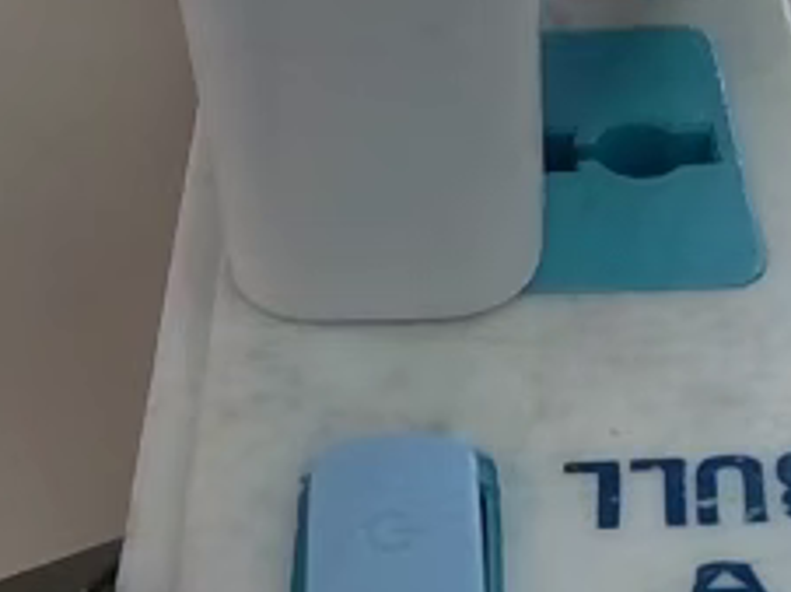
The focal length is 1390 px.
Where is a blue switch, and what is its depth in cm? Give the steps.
Position in the image: (397, 534)
Endpoints: (306, 570), (488, 570)
Size in the image = 488 - 306 = 182 px
True size: about 1.1 cm
Depth = focal length * true size / size in the image = 1390 * 1.1 / 182 = 8.4 cm
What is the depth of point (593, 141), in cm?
11.3
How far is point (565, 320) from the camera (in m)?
0.102
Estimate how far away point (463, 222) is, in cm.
9.8
